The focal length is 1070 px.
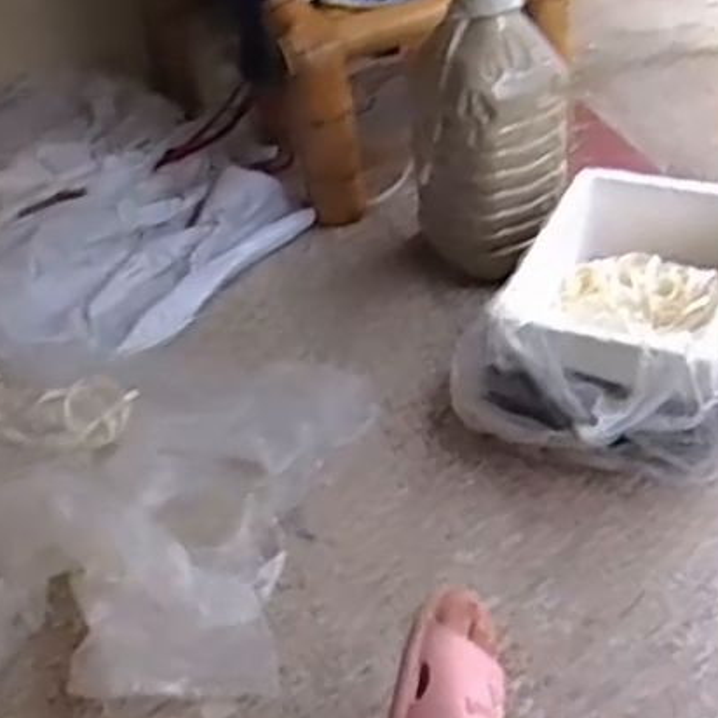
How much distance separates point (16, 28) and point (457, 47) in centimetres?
132.7

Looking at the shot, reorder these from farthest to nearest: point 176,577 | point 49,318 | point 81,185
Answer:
point 81,185 > point 49,318 > point 176,577

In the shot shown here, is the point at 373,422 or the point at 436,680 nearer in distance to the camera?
the point at 436,680

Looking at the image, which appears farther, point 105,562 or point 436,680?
point 105,562

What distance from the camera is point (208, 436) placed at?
127.9 centimetres

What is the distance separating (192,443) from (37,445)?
17.2 centimetres

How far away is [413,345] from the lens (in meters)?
1.378

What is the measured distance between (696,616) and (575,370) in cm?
27.4

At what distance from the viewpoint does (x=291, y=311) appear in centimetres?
147.8

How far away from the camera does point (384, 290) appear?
1.493 m

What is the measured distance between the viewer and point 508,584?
1093 mm

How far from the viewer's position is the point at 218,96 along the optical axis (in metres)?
1.907

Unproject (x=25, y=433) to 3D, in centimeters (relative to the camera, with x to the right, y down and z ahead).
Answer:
(-38.6, 8.5, 127.7)

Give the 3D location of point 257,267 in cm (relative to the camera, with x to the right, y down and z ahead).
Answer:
(-14.8, -13.5, 157.3)

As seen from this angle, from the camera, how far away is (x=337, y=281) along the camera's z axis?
1.524 metres

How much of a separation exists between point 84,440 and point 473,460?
0.445 m

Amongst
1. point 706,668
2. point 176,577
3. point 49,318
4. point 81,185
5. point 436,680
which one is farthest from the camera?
point 81,185

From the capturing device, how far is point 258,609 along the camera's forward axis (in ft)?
3.578

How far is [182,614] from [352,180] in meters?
0.770

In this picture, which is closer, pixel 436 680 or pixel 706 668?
pixel 436 680

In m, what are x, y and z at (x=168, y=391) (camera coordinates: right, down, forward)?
(-0.236, 0.039, 1.351)

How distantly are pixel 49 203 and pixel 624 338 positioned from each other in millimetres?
1005

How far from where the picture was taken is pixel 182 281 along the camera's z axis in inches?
62.35
